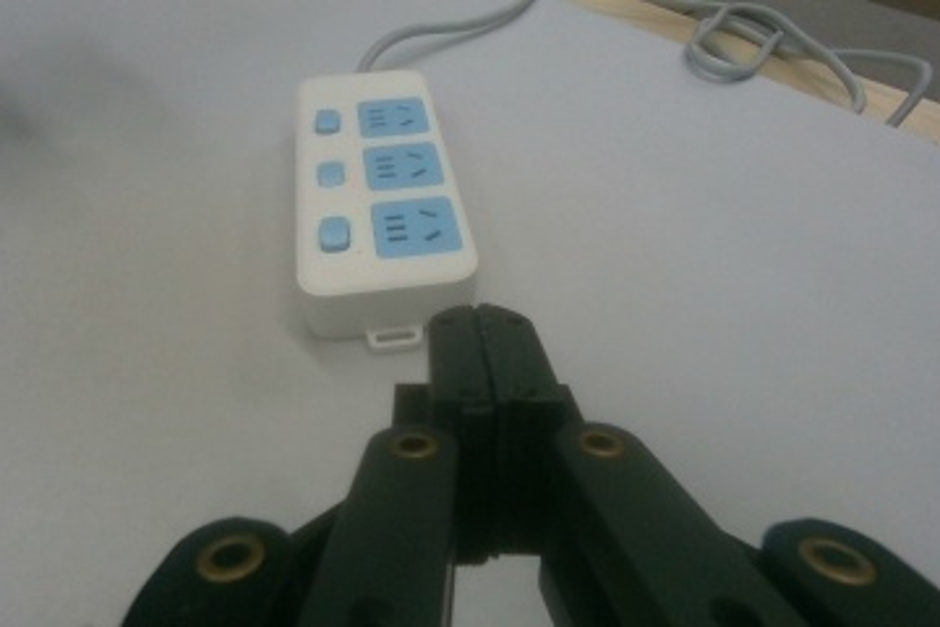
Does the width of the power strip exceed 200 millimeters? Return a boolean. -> False
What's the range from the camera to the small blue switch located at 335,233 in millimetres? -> 228 millimeters.
